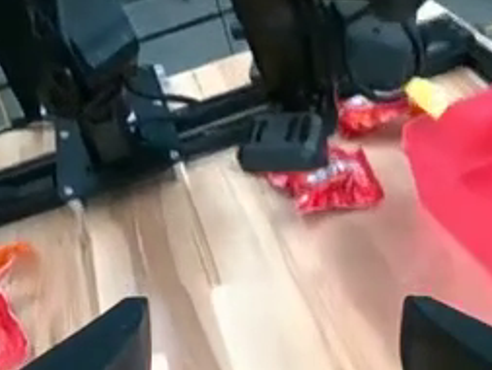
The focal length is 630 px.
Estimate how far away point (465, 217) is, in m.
0.43
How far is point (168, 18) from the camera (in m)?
2.96
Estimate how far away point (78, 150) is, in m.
0.64
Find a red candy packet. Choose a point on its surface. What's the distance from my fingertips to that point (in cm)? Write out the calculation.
Where the fingertips would meet: at (287, 320), depth ≈ 10.9 cm
Red candy packet: at (341, 185), depth ≈ 53.7 cm
Ahead = object depth - fingertip depth = 53.7 - 10.9 = 42.8 cm
Right of the fingertips ≈ 8.7 cm
Down from the fingertips ≈ -4.2 cm
Straight-line distance = √(ahead² + right² + down²) = √(42.8² + 8.7² + (-4.2)²) = 43.9 cm
